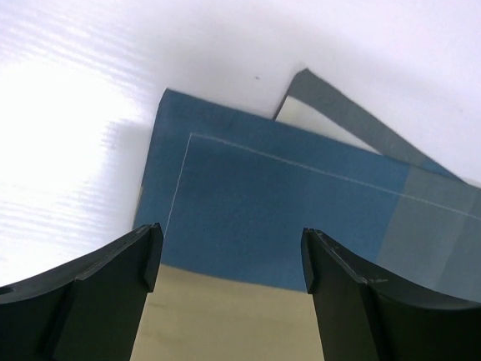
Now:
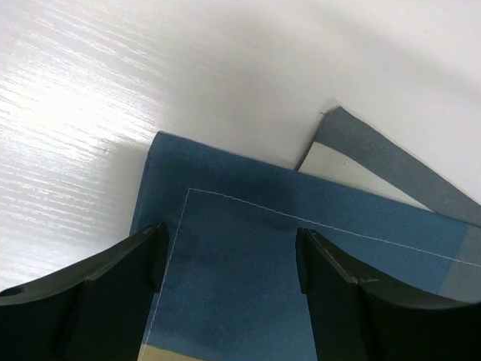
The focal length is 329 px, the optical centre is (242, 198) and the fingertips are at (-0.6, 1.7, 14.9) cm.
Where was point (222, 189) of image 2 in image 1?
[217, 134]
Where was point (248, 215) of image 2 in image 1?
[236, 156]
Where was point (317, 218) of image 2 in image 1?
[291, 158]
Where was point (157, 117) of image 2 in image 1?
[155, 93]
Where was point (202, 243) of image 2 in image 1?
[201, 178]
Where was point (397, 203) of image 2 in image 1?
[354, 148]
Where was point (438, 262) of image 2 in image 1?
[388, 196]
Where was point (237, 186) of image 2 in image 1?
[228, 131]
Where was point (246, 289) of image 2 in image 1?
[236, 216]
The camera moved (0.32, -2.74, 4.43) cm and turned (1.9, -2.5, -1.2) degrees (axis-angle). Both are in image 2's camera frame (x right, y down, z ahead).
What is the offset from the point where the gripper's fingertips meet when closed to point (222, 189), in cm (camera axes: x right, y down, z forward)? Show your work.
Match in image 1: (217, 134)
Lens distortion: small
With the camera's turn undone = (217, 134) rotated by (-1.9, 2.5, 1.2) degrees = (233, 145)
Parallax in y = 145 - 189 = -44 px
Pixels from centre = 145 - 198 = -53 px
Depth = (focal length * move down - pixels from centre * move ahead) / parallax = (329 * (-2.74) - (-53) * 4.43) / (-44) = (-901.46 - (-234.79)) / (-44) = -666.67 / (-44) = 15.2 cm
Right of the camera = (x - centre x) * depth / focal length = (222 - 242) * 15.2 / 329 = -0.9 cm
Down from the camera = (y - centre y) * depth / focal length = (189 - 198) * 15.2 / 329 = -0.4 cm
From the fingertips = (right, down, depth) - fingertips = (-0.9, -0.4, 15.2) - (-0.6, 1.7, 14.9) = (-0.3, -2.1, 0.3) cm
Between the fingers? no
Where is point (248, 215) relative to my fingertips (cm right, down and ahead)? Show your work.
Match in image 1: (236, 156)
Lens distortion: small
With the camera's turn undone = (236, 156) rotated by (-1.9, 2.5, 1.2) degrees = (251, 167)
Parallax in y = 167 - 215 = -48 px
Pixels from centre = 167 - 198 = -31 px
Depth = (focal length * move down - pixels from centre * move ahead) / parallax = (329 * (-2.74) - (-31) * 4.43) / (-48) = (-901.46 - (-137.33)) / (-48) = -764.13 / (-48) = 15.9 cm
Right of the camera = (x - centre x) * depth / focal length = (248 - 242) * 15.9 / 329 = 0.3 cm
Down from the camera = (y - centre y) * depth / focal length = (215 - 198) * 15.9 / 329 = 0.8 cm
From the fingertips = (right, down, depth) - fingertips = (0.3, 0.8, 15.9) - (-0.6, 1.7, 14.9) = (0.9, -0.9, 1.0) cm
Between the fingers? maybe
